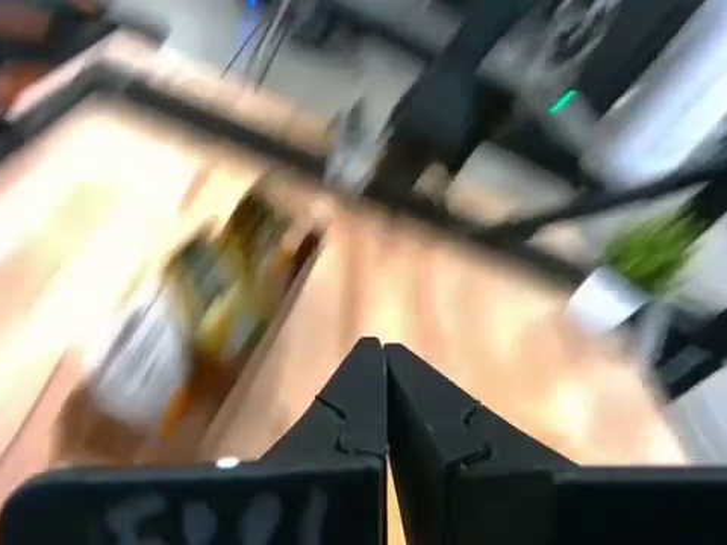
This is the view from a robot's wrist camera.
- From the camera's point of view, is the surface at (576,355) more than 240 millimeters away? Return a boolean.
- true
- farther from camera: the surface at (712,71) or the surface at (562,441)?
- the surface at (712,71)
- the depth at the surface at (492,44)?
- 512 millimeters
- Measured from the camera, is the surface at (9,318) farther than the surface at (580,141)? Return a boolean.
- false
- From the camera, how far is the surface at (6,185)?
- 388 millimeters
